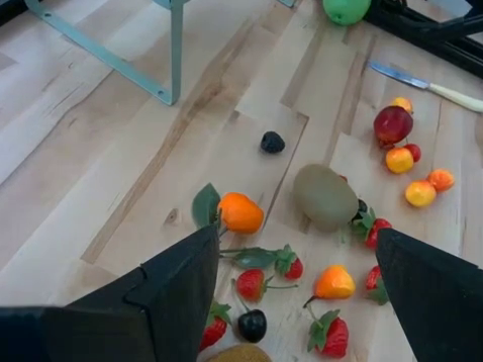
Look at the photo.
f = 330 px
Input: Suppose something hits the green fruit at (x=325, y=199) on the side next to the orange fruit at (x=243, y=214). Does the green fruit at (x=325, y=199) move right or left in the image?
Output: Right
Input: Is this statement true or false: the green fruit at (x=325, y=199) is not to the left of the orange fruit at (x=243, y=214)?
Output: True
